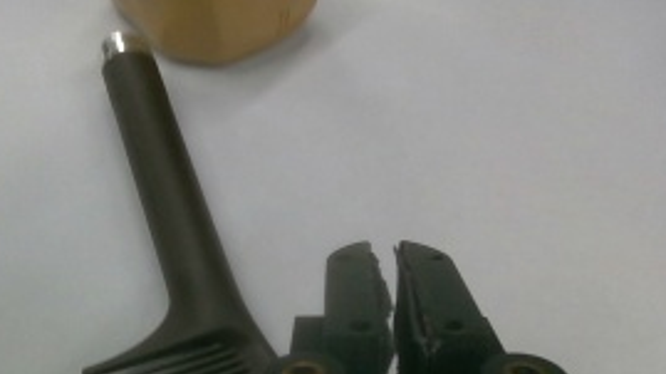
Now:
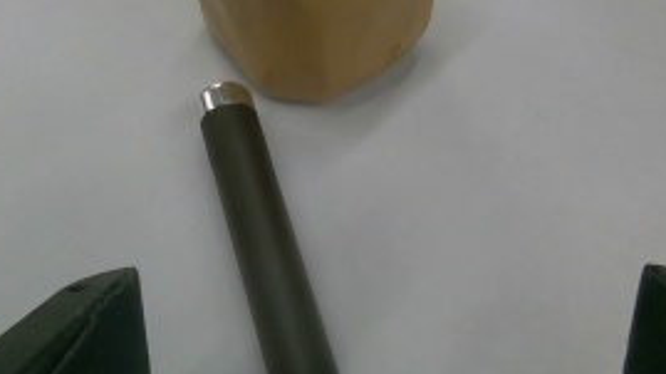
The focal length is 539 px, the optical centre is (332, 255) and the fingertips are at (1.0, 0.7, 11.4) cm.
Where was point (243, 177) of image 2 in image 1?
[141, 109]
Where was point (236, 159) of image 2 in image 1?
[134, 95]
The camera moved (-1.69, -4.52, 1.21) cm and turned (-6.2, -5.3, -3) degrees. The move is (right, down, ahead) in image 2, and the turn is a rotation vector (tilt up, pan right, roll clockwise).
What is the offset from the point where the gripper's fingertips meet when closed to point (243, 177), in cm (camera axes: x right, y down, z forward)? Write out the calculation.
Same point in image 1: (141, 109)
Lens distortion: small
Without the rotation = (141, 109) rotated by (6.2, 5.3, 3) degrees = (199, 41)
Parallax in y = 41 - 177 = -136 px
Pixels from centre = 41 - 255 = -214 px
Depth = (focal length × move down - pixels from centre × move ahead) / parallax = (539 × (-4.52) - (-214) × 1.21) / (-136) = (-2436.28 - (-258.94)) / (-136) = -2177.34 / (-136) = 16.0 cm
Right of the camera = (x - centre x) × depth / focal length = (243 - 332) × 16.0 / 539 = -2.6 cm
Down from the camera = (y - centre y) × depth / focal length = (177 - 255) × 16.0 / 539 = -2.3 cm
From the fingertips = (right, down, depth) - fingertips = (-2.6, -2.3, 16.0) - (1.0, 0.7, 11.4) = (-3.6, -3.0, 4.6) cm
Between the fingers? no
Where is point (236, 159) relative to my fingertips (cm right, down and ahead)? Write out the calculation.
Same point in image 1: (134, 95)
Lens distortion: small
Without the rotation = (134, 95) rotated by (6.2, 5.3, 3) degrees = (192, 26)
Parallax in y = 26 - 159 = -133 px
Pixels from centre = 26 - 255 = -229 px
Depth = (focal length × move down - pixels from centre × move ahead) / parallax = (539 × (-4.52) - (-229) × 1.21) / (-133) = (-2436.28 - (-277.09)) / (-133) = -2159.19 / (-133) = 16.2 cm
Right of the camera = (x - centre x) × depth / focal length = (236 - 332) × 16.2 / 539 = -2.9 cm
Down from the camera = (y - centre y) × depth / focal length = (159 - 255) × 16.2 / 539 = -2.9 cm
From the fingertips = (right, down, depth) - fingertips = (-2.9, -2.9, 16.2) - (1.0, 0.7, 11.4) = (-3.9, -3.6, 4.8) cm
Between the fingers? no
